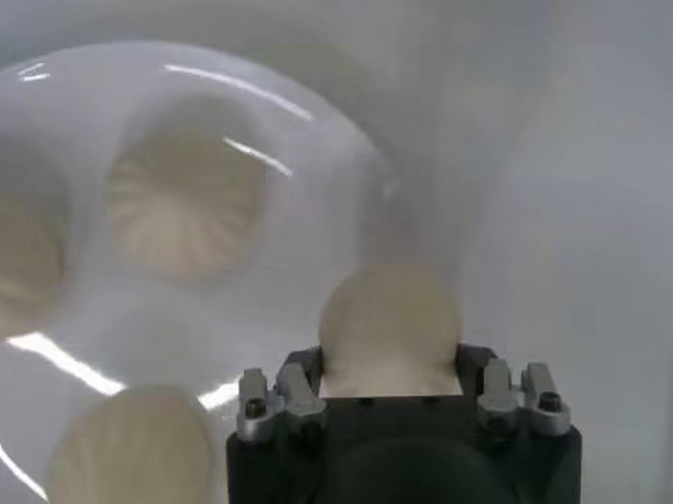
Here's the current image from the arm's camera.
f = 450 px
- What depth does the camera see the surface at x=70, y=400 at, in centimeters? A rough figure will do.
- 26 centimeters
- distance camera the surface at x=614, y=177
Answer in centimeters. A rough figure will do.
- 31 centimeters
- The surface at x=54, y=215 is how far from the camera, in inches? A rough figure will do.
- 10 inches
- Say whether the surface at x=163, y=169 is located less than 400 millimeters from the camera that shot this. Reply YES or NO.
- YES
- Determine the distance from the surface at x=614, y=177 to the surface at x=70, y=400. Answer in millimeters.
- 379 millimeters
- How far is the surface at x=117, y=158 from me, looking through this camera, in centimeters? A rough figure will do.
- 26 centimeters
